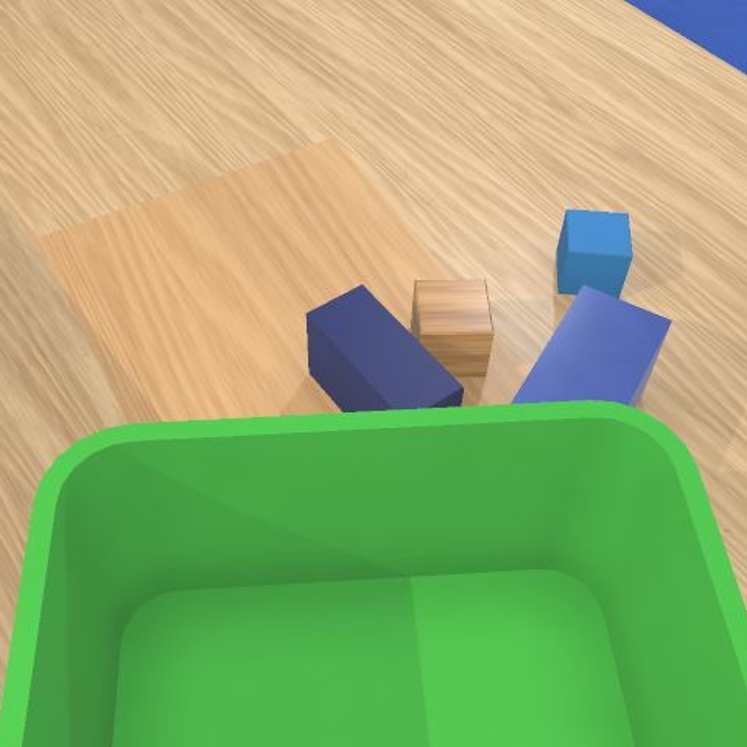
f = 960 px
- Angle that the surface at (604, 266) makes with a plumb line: 0°
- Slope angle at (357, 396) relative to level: 90°
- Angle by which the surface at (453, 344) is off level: 90°
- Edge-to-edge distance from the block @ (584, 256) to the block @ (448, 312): 5.5 cm
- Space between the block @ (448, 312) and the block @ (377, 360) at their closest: 1.0 cm
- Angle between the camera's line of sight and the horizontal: 52°
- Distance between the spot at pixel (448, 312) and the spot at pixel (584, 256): 9.5 cm
